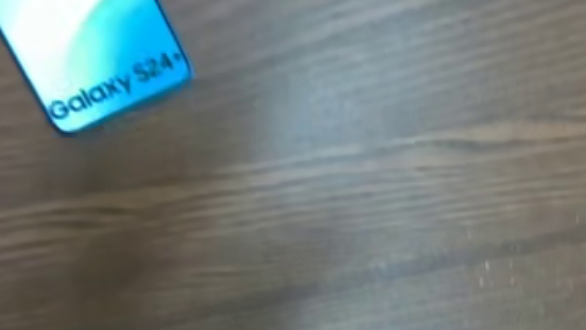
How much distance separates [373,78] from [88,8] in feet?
0.484

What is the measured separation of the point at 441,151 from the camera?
0.300 meters

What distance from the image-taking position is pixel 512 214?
0.304 metres

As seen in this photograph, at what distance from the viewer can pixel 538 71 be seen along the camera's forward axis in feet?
0.990

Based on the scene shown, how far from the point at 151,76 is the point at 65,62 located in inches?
1.60

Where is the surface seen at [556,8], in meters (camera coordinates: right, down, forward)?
(0.155, -0.093, 0.301)

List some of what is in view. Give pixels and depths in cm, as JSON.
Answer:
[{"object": "phone", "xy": [63, 13], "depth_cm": 28.0}]

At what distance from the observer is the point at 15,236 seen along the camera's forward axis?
0.290 metres

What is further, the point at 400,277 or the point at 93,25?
the point at 400,277

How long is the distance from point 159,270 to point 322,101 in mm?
129

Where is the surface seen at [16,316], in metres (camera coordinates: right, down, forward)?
(-0.144, 0.081, 0.292)

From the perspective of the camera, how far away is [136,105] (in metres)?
0.291

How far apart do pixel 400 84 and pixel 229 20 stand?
0.324ft

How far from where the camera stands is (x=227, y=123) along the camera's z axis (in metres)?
0.294

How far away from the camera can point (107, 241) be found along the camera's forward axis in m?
0.293

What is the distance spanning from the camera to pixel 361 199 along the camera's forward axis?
0.980 feet
